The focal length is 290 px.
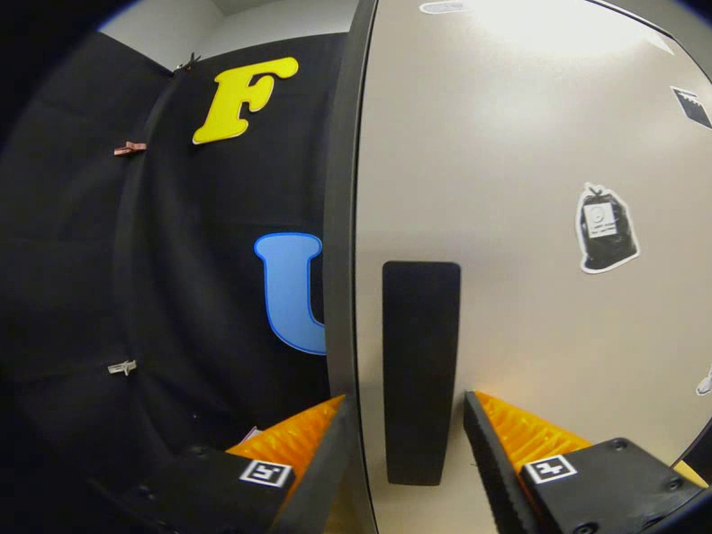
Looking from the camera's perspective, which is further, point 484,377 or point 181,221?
point 181,221

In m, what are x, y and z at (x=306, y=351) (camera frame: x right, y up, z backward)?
(-0.126, -0.232, -0.684)

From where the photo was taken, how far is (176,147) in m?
0.712

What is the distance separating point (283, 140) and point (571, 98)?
68.8 centimetres

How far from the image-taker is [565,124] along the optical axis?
0.102 m

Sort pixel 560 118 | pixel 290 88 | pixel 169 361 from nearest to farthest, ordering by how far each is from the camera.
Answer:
pixel 560 118
pixel 290 88
pixel 169 361

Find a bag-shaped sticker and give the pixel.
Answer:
[606, 228]

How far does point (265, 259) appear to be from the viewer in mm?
702

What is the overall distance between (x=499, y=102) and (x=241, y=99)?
32.41 inches

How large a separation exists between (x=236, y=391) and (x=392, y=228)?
0.840 meters

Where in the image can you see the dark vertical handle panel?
(419, 372)

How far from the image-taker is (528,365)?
11.8 centimetres

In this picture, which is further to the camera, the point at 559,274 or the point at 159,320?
the point at 159,320

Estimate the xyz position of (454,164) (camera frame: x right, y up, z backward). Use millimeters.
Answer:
(41, 52, -118)

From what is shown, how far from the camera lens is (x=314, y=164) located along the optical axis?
0.663 metres

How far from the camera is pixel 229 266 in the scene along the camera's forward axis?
725 mm

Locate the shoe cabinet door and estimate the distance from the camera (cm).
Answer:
(547, 277), 11.3 cm

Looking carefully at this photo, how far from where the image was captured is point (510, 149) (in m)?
0.111

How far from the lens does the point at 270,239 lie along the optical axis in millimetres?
693

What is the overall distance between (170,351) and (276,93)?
901mm
